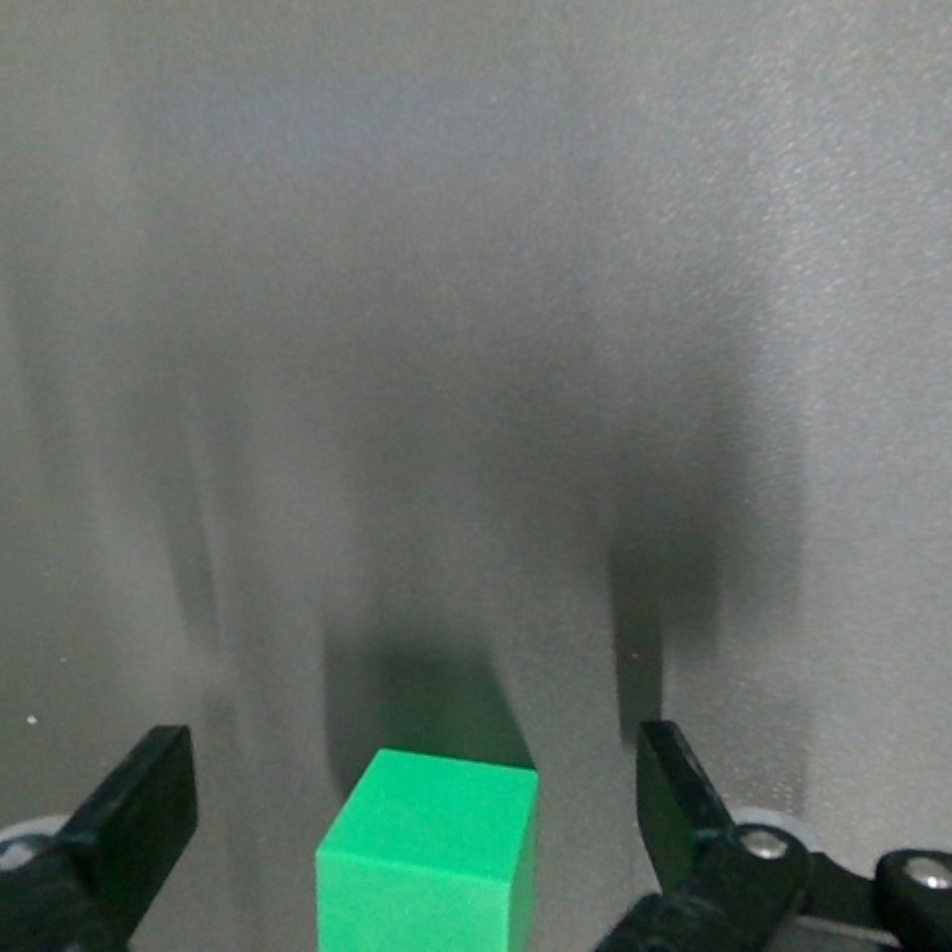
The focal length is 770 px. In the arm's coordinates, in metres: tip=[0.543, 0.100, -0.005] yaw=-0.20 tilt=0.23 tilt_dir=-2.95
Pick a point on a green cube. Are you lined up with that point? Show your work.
Green cube: at (427, 853)
Going straight down, the gripper lands at: (418, 775)
Error right in the picture ≈ 0.010 m
Error up in the picture ≈ 0.002 m
Picture right, in the arm's axes = (cos(yaw), sin(yaw)) = (cos(-0.20), sin(-0.20)) = (0.980, -0.199)
Picture up, in the arm's axes = (-sin(yaw), cos(yaw)) = (0.199, 0.980)
Move = error right · picture right + error up · picture up = 0.010 · (0.980, -0.199) + 0.002 · (0.199, 0.980) = (0.010, 0.000) m
Goal = tip + move = (0.543, 0.100) + (0.010, 0.000) = (0.553, 0.100) m
Length of the move = √(0.010² + 0.000²) = 0.010 m
Lined up (within 0.02 m)? 0.010 < 0.02, so yes
